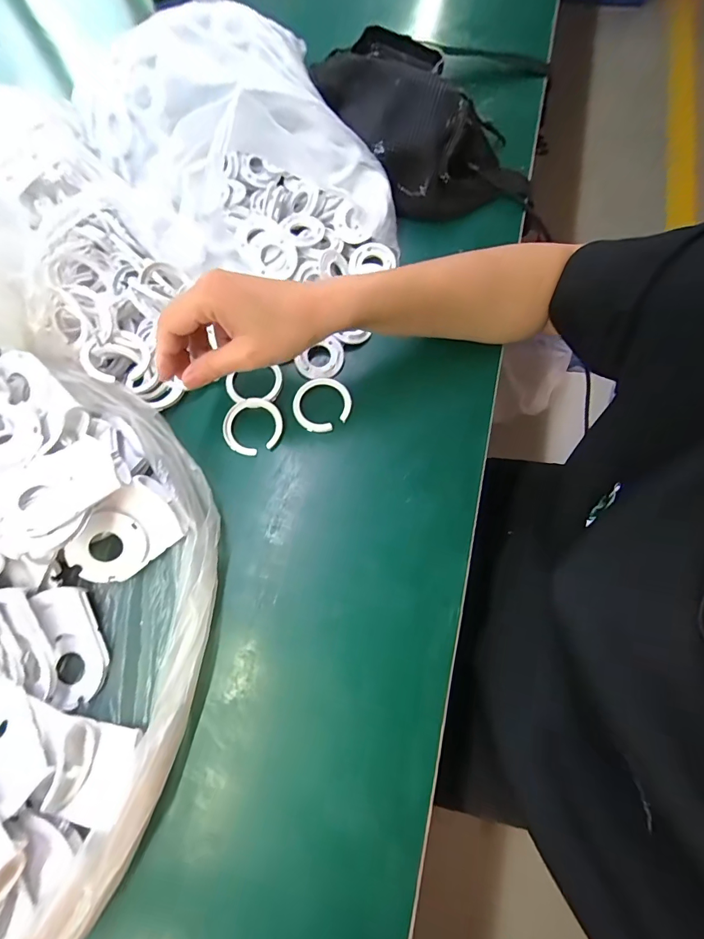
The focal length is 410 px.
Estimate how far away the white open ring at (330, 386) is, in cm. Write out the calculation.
Endpoints: (292, 405), (352, 405)
True span ≈ 5.3 cm
Apparent span = 352 - 292 = 60 px
Depth = focal length × true span / apparent span = 410 × 5.3 / 60 = 36.2 cm
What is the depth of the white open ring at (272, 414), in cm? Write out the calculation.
Endpoints: (222, 427), (283, 427)
True span ≈ 5.3 cm
Apparent span = 283 - 222 = 61 px
Depth = focal length × true span / apparent span = 410 × 5.3 / 61 = 35.6 cm
